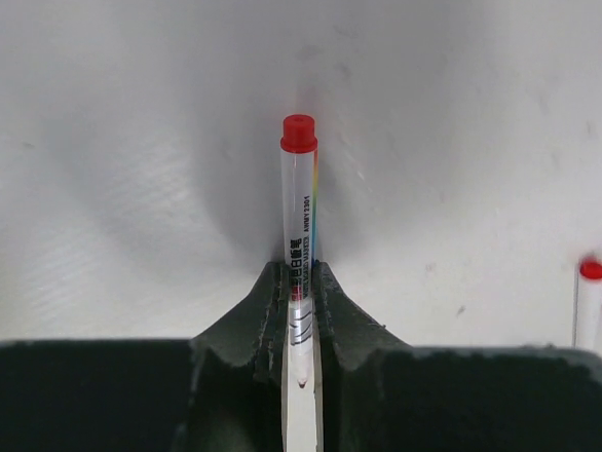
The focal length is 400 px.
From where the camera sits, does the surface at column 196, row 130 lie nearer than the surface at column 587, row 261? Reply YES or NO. YES
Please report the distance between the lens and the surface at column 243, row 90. Approx. 0.112 m
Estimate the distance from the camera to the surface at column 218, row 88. Approx. 0.110 m
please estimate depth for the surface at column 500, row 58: Approx. 0.117 m
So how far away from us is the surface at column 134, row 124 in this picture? Approx. 0.112 m
